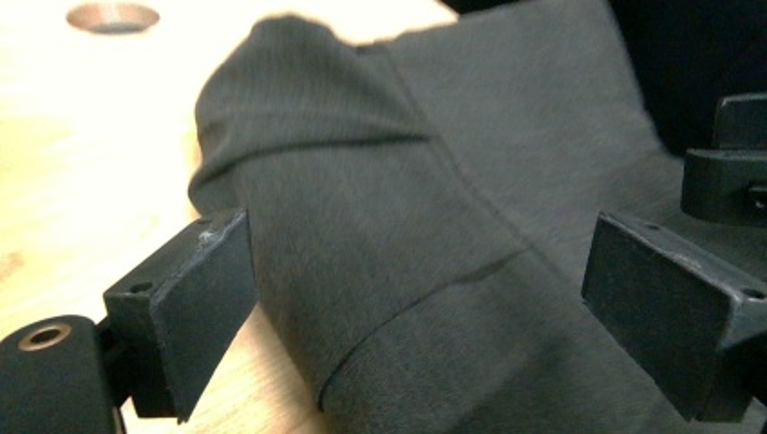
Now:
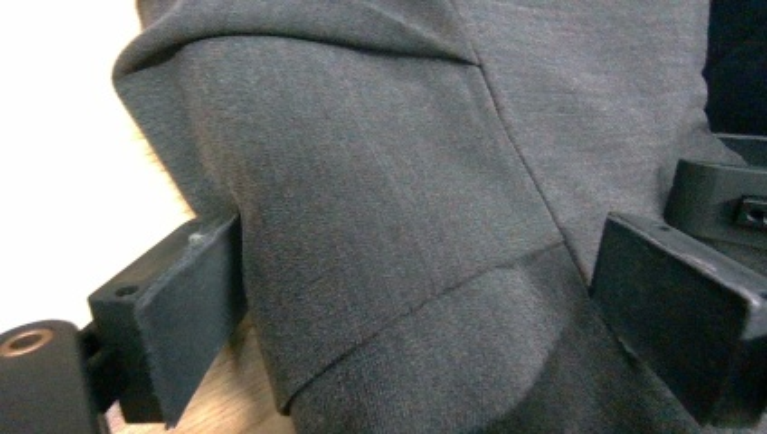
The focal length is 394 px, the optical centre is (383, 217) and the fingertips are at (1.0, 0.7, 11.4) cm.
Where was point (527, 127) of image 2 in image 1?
[481, 176]
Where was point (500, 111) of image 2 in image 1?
[457, 167]
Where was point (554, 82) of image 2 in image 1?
[500, 140]
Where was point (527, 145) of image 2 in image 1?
[482, 189]
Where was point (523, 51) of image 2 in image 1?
[471, 123]
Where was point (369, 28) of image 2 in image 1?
[353, 129]
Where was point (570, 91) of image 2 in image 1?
[516, 145]
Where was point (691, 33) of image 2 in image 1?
[616, 85]
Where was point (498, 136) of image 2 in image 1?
[457, 186]
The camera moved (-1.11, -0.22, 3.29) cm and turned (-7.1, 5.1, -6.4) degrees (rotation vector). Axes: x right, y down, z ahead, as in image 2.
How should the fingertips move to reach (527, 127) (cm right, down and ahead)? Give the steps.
Same point in image 1: (481, 176)
Lens distortion: small
Without the rotation = (481, 176) rotated by (7.1, -5.1, 6.4) degrees = (453, 136)
Parallax in x = 453 − 527 = -74 px
Pixels from centre = 453 − 383 = 70 px
Depth = (focal length × move right − pixels from centre × move ahead) / parallax = (394 × (-1.11) − 70 × 3.29) / (-74) = (-437.34 − 230.3) / (-74) = -667.64 / (-74) = 9.0 cm
Right of the camera = (x − centre x) × depth / focal length = (527 − 383) × 9.0 / 394 = 3.3 cm
Down from the camera = (y − centre y) × depth / focal length = (127 − 217) × 9.0 / 394 = -2.1 cm
Offset = (right, down, depth) − fingertips = (3.3, -2.1, 9.0) − (1.0, 0.7, 11.4) = (2.3, -2.8, -2.4) cm
Between the fingers? no
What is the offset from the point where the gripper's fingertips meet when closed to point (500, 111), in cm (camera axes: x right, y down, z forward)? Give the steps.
Same point in image 1: (457, 167)
Lens distortion: small
Without the rotation = (457, 167) rotated by (7.1, -5.1, 6.4) degrees = (430, 124)
Parallax in x = 430 − 500 = -70 px
Pixels from centre = 430 − 383 = 47 px
Depth = (focal length × move right − pixels from centre × move ahead) / parallax = (394 × (-1.11) − 47 × 3.29) / (-70) = (-437.34 − 154.63) / (-70) = -591.97 / (-70) = 8.5 cm
Right of the camera = (x − centre x) × depth / focal length = (500 − 383) × 8.5 / 394 = 2.5 cm
Down from the camera = (y − centre y) × depth / focal length = (111 − 217) × 8.5 / 394 = -2.3 cm
Offset = (right, down, depth) − fingertips = (2.5, -2.3, 8.5) − (1.0, 0.7, 11.4) = (1.5, -3.0, -2.9) cm
Between the fingers? no
